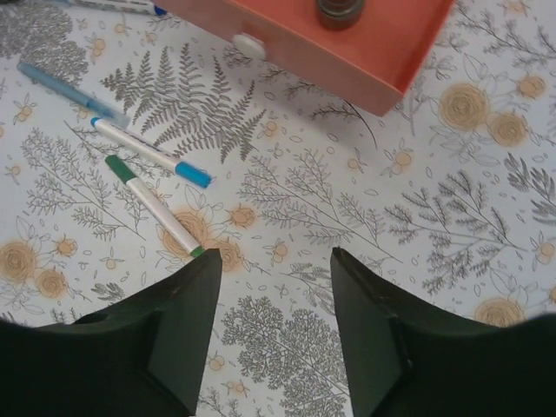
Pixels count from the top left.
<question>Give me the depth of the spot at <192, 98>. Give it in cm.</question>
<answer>30.9 cm</answer>
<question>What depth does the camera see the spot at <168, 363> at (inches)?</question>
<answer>3.5 in</answer>
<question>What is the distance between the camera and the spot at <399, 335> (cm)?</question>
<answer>7.4 cm</answer>
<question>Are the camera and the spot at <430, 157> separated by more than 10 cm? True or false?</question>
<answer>true</answer>
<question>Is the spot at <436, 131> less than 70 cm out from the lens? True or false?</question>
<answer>true</answer>
